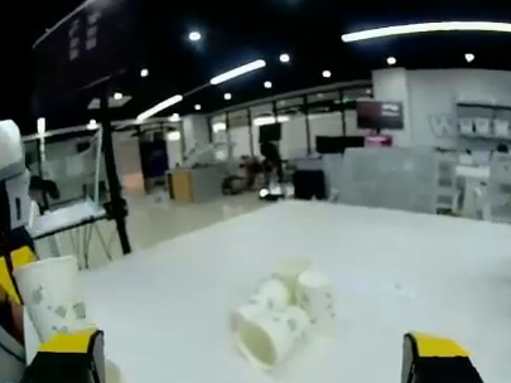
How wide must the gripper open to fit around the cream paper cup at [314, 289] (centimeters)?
~5.3 centimetres
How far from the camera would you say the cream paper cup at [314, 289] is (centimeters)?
~35.3 centimetres
